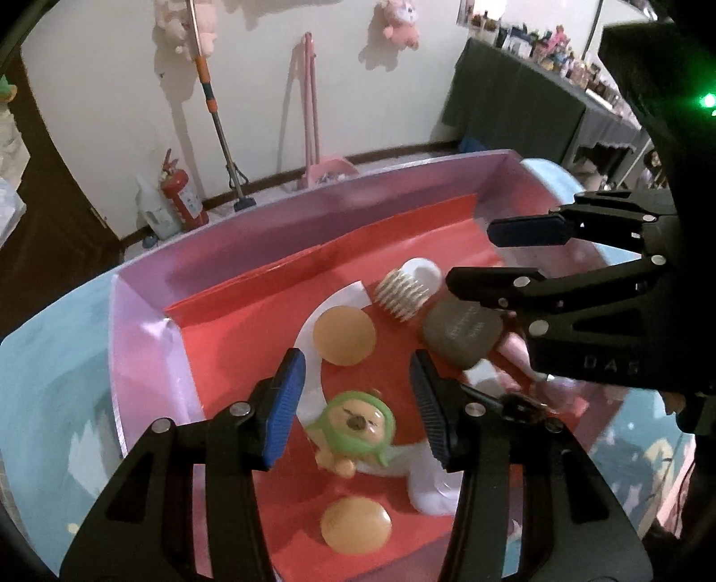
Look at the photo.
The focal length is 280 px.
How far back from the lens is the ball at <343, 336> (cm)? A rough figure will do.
The ball at <343, 336> sits about 16 cm away.
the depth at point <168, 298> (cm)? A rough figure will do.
It's about 16 cm away.
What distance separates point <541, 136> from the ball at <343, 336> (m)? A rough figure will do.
Close to 1.15 m.
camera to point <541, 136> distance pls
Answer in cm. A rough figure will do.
Depth: 79 cm.
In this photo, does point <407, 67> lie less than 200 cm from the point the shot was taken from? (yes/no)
Yes.
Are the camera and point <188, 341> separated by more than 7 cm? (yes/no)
Yes.
